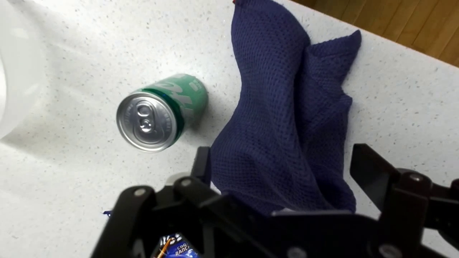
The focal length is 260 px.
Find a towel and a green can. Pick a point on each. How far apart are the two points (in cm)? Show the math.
Towel: at (278, 147), depth ≈ 26.4 cm
Green can: at (161, 108), depth ≈ 21.6 cm
Gap in the image plane ≈ 11.0 cm
Depth gap = 26.4 - 21.6 = 4.8 cm
Total distance = sqrt(gap in the image plane^2 + depth gap^2) = sqrt(11.0^2 + 4.8^2) = 12.0 cm
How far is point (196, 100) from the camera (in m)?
0.27
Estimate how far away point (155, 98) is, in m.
0.21
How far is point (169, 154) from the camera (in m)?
0.35
